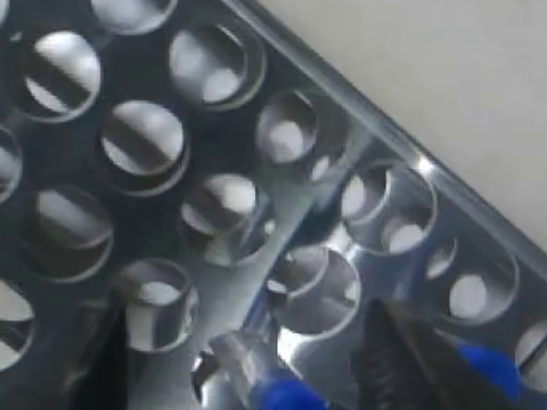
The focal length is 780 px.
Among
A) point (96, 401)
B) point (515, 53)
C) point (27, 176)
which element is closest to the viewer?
point (96, 401)

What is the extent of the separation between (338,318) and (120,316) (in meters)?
0.083

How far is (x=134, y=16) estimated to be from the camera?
17.0cm

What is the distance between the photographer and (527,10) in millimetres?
261

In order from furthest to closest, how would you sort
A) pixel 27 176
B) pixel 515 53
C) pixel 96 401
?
pixel 515 53
pixel 27 176
pixel 96 401

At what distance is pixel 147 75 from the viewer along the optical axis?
17.1 centimetres

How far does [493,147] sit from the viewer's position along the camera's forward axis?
0.879 feet

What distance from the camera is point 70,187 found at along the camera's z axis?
173 millimetres

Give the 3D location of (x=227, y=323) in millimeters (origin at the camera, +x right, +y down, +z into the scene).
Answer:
(-11, 27, 182)

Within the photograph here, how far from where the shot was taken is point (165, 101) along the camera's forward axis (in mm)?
171

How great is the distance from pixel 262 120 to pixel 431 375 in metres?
0.093

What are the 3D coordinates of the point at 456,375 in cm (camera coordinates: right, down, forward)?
(2.2, 2.0, 9.6)

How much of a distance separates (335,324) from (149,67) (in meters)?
0.072

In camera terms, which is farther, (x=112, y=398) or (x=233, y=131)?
(x=233, y=131)

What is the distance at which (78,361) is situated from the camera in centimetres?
9.5

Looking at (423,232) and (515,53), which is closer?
(423,232)

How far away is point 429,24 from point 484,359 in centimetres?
14.0

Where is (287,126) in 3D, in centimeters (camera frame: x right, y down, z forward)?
(0.3, -1.8, 17.8)

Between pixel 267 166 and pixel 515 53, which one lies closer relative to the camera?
pixel 267 166

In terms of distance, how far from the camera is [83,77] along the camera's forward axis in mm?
171

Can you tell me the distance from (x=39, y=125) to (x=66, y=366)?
89 mm

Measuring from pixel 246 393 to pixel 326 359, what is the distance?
0.023 m

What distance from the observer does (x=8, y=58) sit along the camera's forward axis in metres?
0.168
